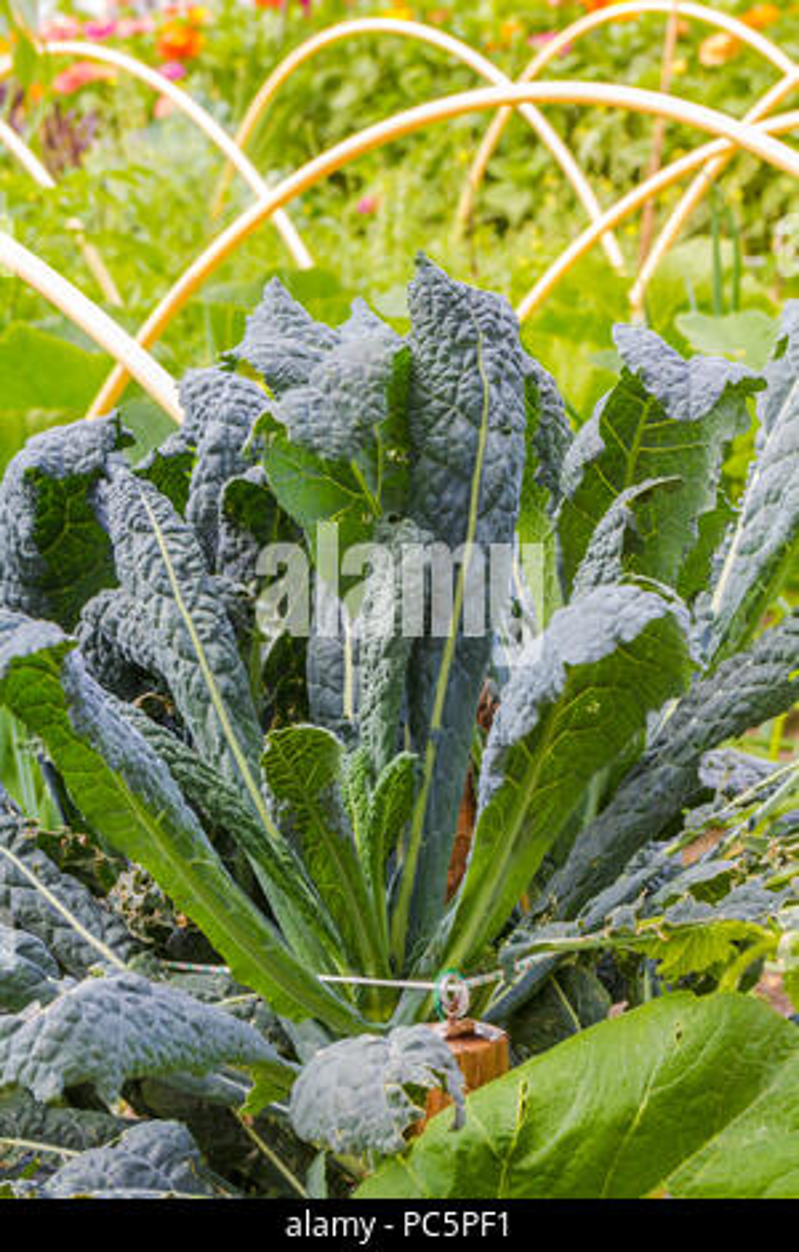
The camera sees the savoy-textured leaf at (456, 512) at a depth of 1.133 m.
